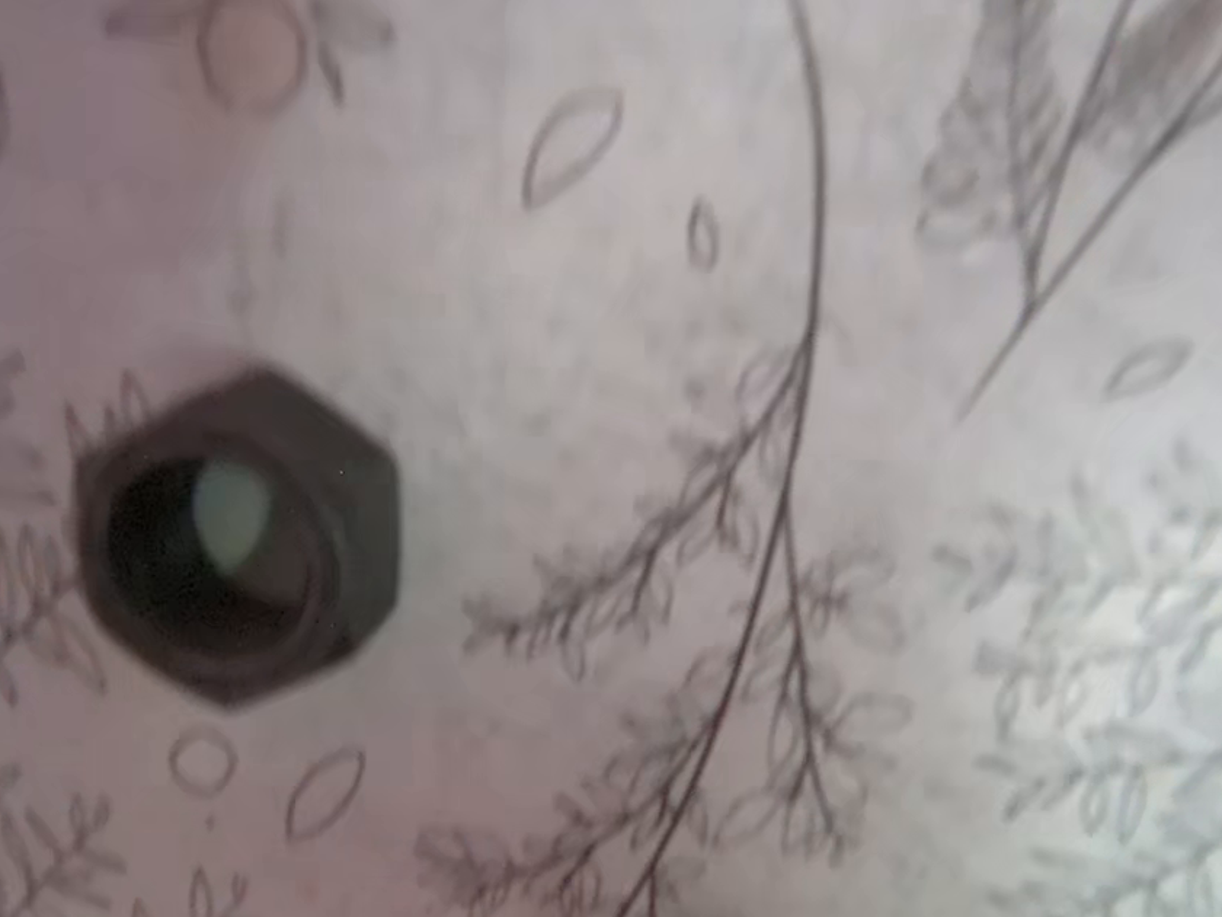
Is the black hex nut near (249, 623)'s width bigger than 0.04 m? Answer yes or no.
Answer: No.
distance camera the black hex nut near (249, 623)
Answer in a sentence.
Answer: The black hex nut near (249, 623) is at a depth of 0.074 m.
